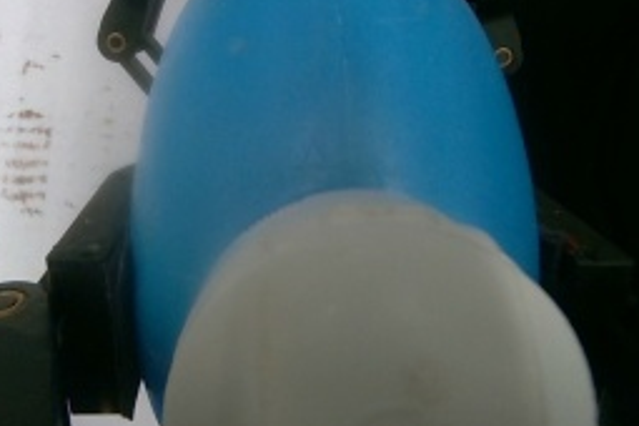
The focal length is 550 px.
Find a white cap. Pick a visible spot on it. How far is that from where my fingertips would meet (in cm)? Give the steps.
Where the fingertips would meet: at (304, 199), depth: about 11.4 cm
White cap: at (377, 347), depth: about 5.4 cm
Forward = object depth - fingertip depth = 5.4 - 11.4 = -6.0 cm
Right of the fingertips: about 0.2 cm
Down from the fingertips: about 1.1 cm
Total distance = sqrt(forward^2 + right^2 + down^2) = sqrt((-6.0)^2 + 0.2^2 + 1.1^2) = 6.1 cm
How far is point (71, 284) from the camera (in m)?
0.076
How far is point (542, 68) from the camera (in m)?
0.481
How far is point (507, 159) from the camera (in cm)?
7.9
